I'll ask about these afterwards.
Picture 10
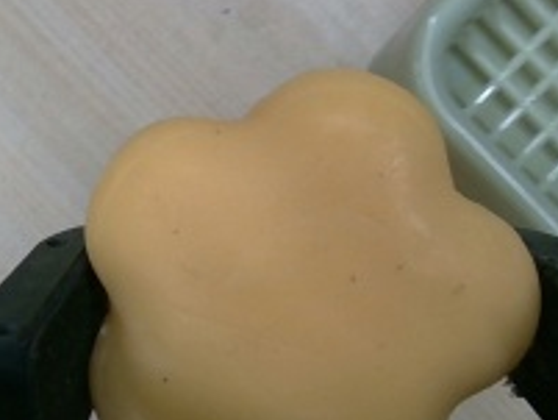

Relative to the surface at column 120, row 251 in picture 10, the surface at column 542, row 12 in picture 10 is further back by 0.079m.
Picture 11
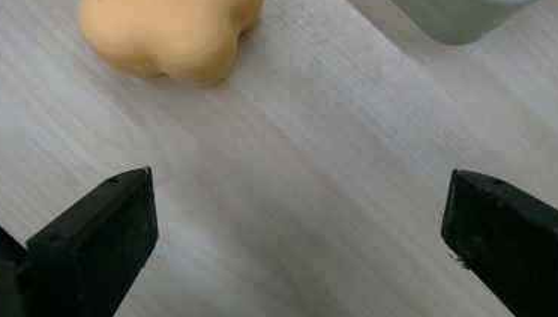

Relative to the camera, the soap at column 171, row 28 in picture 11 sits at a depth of 0.101m.
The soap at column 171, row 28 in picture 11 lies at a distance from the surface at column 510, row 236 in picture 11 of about 0.105m.
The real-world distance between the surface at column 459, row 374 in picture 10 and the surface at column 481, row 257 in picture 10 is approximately 0.015m.
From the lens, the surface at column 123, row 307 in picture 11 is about 0.134m away.
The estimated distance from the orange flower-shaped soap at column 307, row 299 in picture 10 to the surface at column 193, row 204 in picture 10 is 0.018m.
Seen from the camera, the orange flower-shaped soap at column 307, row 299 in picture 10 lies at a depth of 0.074m.
